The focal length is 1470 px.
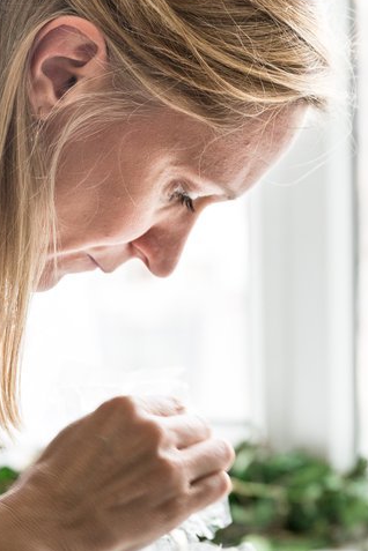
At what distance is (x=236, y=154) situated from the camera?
1.11 m

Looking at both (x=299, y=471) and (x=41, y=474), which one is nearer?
(x=41, y=474)

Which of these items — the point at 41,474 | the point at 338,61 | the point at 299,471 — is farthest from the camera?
the point at 299,471

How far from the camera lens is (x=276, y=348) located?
2.31m

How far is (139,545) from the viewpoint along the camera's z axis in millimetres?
953

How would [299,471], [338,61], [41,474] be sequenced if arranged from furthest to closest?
[299,471] > [338,61] > [41,474]

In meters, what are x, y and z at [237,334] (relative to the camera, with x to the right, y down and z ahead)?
(0.09, 0.10, 2.37)

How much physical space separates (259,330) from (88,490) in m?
1.40

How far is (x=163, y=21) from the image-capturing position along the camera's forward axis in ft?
3.35

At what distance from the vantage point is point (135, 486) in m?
0.95

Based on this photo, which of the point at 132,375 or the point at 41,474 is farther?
the point at 132,375

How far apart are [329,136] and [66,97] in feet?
4.02

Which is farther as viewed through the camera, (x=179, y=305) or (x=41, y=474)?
(x=179, y=305)

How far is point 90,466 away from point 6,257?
196 millimetres

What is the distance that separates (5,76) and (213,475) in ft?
1.03

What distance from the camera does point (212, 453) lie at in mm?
997

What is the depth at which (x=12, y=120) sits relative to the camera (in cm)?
104

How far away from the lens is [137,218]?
112cm

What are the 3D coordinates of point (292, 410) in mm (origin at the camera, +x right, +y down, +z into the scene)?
(171, 214, 2313)

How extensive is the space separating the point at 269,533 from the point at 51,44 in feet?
4.37

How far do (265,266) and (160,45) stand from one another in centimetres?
128

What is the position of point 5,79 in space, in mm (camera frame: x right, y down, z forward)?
(-125, -137, 1037)

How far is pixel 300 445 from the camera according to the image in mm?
2313
